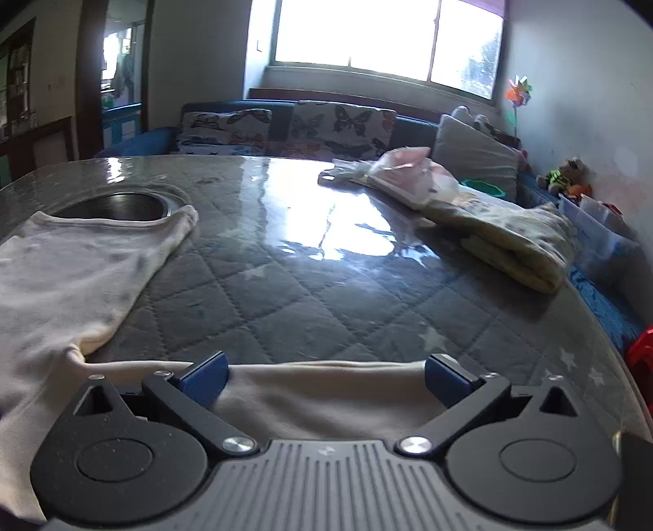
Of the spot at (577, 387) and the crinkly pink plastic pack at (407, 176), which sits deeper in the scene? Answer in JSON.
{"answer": "crinkly pink plastic pack at (407, 176)"}
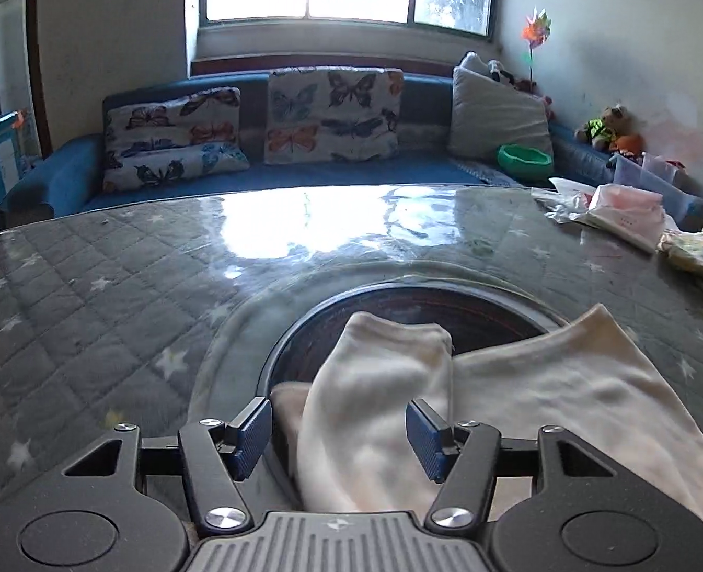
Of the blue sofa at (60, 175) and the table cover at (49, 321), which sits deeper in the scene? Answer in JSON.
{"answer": "blue sofa"}
